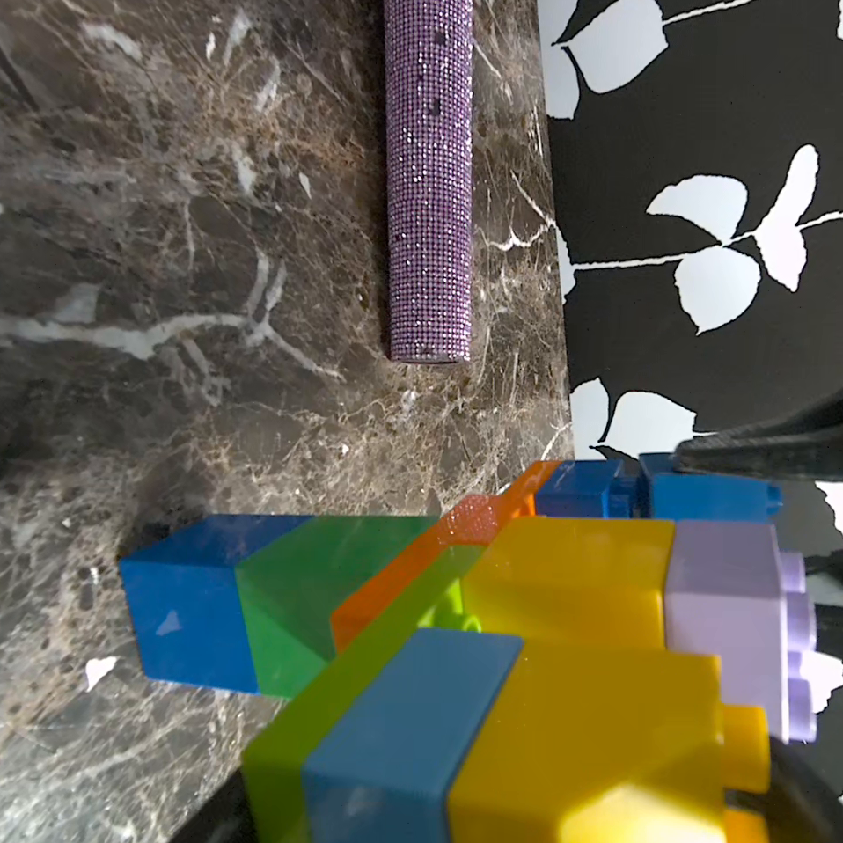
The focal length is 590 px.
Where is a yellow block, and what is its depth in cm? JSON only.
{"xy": [568, 580], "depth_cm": 10.7}
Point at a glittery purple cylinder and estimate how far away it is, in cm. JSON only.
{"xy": [416, 158], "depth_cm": 25.8}
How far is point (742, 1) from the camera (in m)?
0.55
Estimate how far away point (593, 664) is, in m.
0.08
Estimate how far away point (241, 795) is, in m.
0.08
